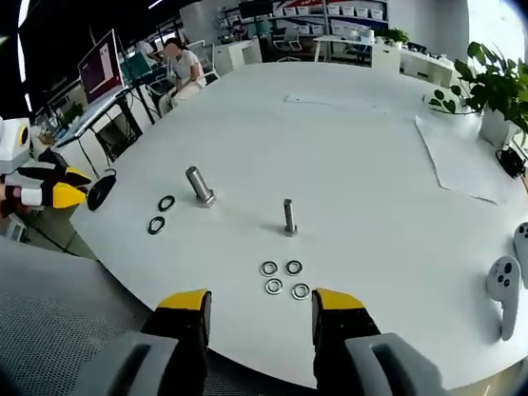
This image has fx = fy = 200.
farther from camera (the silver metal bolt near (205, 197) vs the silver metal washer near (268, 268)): The silver metal bolt.
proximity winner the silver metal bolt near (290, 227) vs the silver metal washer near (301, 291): The silver metal washer.
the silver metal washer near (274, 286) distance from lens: 0.214 meters.
